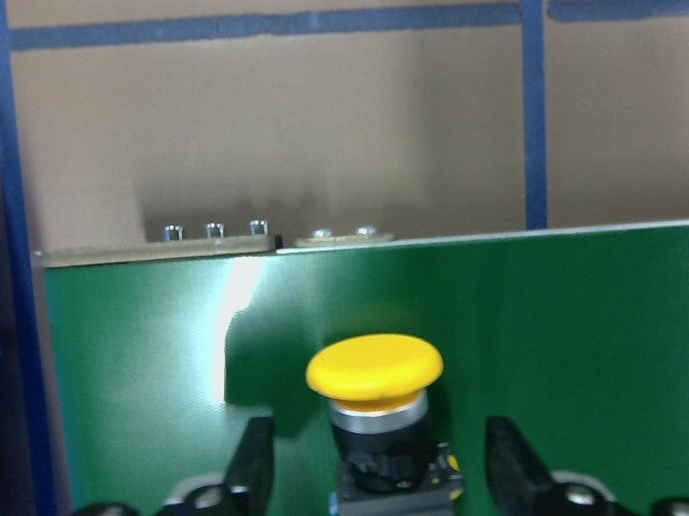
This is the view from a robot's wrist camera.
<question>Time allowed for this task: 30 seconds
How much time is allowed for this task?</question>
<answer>The time allowed for this task is 30 seconds.</answer>
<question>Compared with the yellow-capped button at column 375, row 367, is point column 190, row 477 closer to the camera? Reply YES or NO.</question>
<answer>NO</answer>
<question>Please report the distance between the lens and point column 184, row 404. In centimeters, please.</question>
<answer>18.0cm</answer>
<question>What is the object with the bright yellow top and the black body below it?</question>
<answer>It looks like a mushroom-style push button.</answer>
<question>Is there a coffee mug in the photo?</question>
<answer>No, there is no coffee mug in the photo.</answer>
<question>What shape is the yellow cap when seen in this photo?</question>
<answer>A rounded, flattened dome</answer>
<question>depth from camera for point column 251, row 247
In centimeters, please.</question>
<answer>17.9cm</answer>
